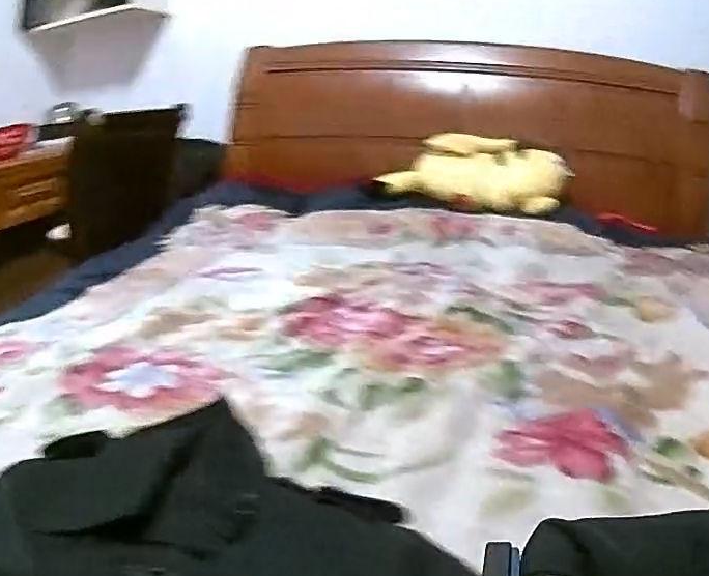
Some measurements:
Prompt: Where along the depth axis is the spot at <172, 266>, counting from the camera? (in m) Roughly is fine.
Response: I'd say 1.27 metres.

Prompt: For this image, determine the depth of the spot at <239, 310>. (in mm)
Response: That's 990 millimetres.

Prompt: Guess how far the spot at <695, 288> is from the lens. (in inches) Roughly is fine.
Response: I'd estimate 42 inches.

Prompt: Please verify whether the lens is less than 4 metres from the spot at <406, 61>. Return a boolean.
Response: True

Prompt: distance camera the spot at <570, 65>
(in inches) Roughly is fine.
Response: Close to 70 inches.

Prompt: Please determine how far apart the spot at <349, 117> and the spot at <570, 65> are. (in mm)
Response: Best guess: 648 millimetres.

